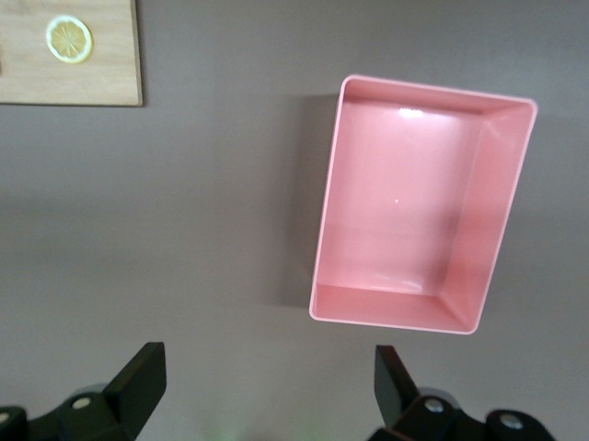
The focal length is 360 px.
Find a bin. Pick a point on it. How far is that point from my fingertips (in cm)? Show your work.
Where the fingertips would meet: at (273, 351), depth ≈ 16.4 cm
Bin: at (419, 206), depth ≈ 55.7 cm
Forward = object depth - fingertip depth = 55.7 - 16.4 = 39.3 cm
Right of the fingertips ≈ 20.2 cm
Down from the fingertips ≈ -8.4 cm
Distance = √(forward² + right² + down²) = √(39.3² + 20.2² + (-8.4)²) = 45.0 cm
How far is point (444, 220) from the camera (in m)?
0.564
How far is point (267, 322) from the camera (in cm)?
60.1
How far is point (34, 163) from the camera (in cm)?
53.1
